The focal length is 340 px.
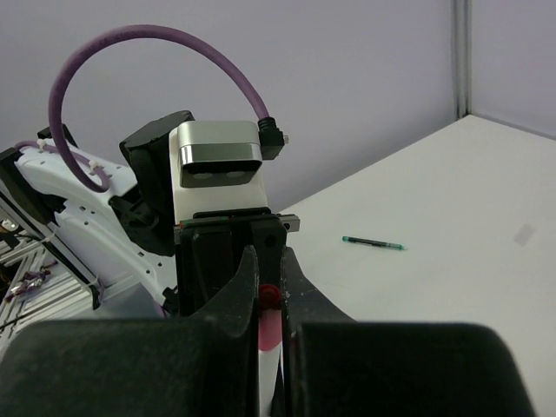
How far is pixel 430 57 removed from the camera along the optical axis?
2.648ft

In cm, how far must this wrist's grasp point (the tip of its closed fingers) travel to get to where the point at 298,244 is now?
54.1

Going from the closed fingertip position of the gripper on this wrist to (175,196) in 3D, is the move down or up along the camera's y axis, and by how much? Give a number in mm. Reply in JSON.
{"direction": "up", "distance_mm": 28}

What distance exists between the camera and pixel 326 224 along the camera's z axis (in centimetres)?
70.5

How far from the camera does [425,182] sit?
2.313ft

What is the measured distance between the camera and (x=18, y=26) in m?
0.520

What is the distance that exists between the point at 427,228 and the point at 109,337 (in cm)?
64.0

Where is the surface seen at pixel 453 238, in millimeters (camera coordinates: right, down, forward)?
(298, 49, 569)

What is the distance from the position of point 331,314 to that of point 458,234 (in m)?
0.576

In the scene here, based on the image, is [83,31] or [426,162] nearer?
[83,31]

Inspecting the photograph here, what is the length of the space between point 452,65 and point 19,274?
1.282 meters

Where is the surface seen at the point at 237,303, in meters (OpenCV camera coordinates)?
(-0.010, 0.024, 0.087)

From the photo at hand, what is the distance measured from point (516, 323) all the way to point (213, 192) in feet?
1.446

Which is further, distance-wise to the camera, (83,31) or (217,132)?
(83,31)

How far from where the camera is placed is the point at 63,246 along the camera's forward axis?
68.5 cm

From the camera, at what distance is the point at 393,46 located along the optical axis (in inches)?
30.03

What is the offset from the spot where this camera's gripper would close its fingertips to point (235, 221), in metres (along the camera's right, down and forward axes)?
(-0.022, -0.014, 0.049)

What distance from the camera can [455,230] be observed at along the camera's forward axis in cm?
58.1

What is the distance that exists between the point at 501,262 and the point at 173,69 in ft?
2.105

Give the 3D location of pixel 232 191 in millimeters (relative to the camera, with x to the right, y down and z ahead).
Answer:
(-27, -11, 206)

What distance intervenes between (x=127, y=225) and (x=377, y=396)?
1.062ft

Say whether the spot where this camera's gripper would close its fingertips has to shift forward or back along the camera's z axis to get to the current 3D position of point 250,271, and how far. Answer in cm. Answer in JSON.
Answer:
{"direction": "back", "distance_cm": 3.5}

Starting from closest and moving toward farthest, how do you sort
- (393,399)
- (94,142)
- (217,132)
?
1. (393,399)
2. (217,132)
3. (94,142)

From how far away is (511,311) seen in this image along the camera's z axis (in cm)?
44.5

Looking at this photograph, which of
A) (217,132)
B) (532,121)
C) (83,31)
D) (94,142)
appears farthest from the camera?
(532,121)

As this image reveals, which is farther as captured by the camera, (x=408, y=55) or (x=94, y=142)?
(x=408, y=55)

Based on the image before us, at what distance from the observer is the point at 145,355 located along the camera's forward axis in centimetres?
3.3
